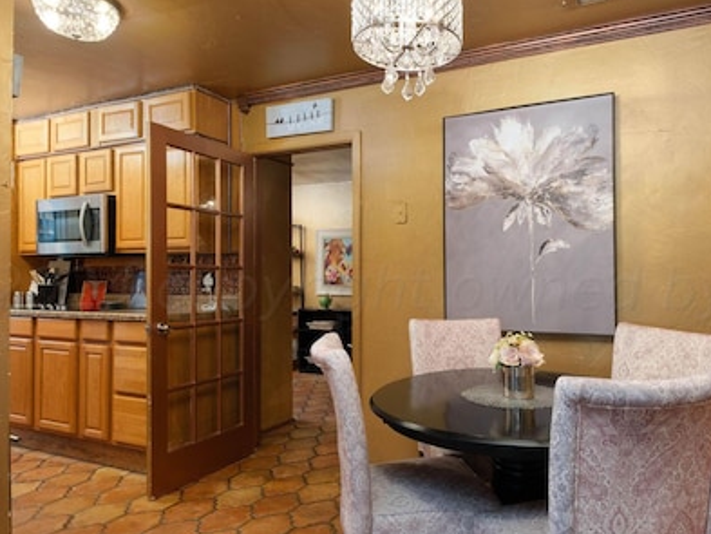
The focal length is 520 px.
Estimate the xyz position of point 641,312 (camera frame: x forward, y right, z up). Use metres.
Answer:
(2.36, 1.38, -0.22)

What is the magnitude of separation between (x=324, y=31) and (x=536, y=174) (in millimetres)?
1290

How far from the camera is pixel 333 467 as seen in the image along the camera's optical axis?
3.14 meters

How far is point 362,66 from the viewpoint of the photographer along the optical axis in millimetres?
3086

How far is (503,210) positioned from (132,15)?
2.02 metres

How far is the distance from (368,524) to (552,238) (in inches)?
67.1

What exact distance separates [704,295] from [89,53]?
3.39 m

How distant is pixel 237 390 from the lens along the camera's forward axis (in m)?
3.44

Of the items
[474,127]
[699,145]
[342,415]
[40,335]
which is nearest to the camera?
[342,415]

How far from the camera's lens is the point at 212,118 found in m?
3.53

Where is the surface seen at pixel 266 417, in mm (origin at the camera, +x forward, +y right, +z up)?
(3873, -637, -1122)

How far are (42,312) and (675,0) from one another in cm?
393

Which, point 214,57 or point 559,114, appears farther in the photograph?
point 214,57

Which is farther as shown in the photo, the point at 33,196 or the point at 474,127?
the point at 33,196

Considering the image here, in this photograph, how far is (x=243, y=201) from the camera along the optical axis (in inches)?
138

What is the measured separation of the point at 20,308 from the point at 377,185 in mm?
2693

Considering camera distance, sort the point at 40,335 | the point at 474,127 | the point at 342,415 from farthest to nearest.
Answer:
the point at 40,335
the point at 474,127
the point at 342,415

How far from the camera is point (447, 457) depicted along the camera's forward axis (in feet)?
6.25

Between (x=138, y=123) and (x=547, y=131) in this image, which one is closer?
(x=547, y=131)

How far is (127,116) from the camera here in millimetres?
3693

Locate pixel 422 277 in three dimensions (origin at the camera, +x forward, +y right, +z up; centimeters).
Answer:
(295, 40, -7)

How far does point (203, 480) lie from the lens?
3.03m

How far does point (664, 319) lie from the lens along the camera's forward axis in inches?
91.0
